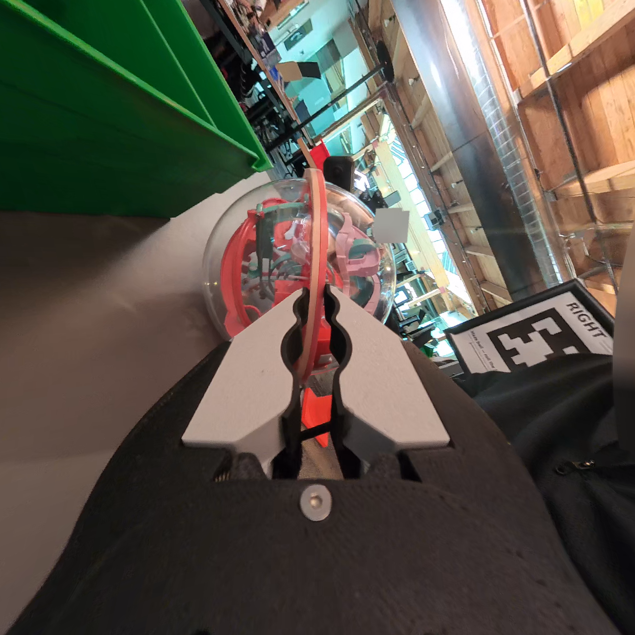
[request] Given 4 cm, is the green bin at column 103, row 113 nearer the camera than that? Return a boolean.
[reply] false
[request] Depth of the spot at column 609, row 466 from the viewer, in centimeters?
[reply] It's 22.0 cm away.
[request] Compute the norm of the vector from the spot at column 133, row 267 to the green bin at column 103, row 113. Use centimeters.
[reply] roughly 10.5 cm
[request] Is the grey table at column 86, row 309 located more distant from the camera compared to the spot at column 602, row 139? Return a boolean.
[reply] false
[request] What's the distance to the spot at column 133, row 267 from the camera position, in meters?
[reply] Somewhere near 0.182 m.
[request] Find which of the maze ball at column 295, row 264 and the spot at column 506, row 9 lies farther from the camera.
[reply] The spot at column 506, row 9 is further.
